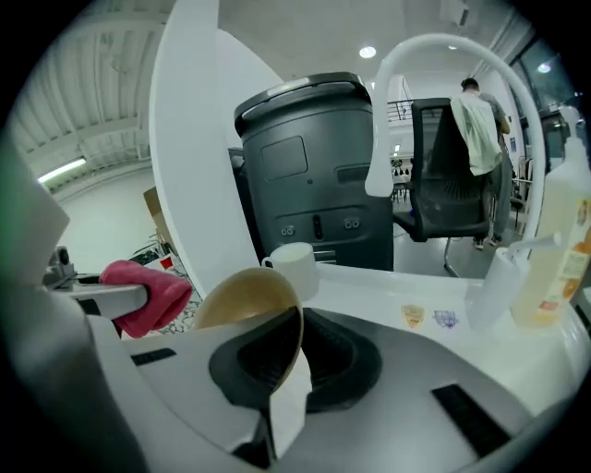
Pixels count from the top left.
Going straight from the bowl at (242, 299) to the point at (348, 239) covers 42.3 cm.
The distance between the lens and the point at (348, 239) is 48.4 cm.
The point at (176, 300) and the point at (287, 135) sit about 52.0 cm from each other.
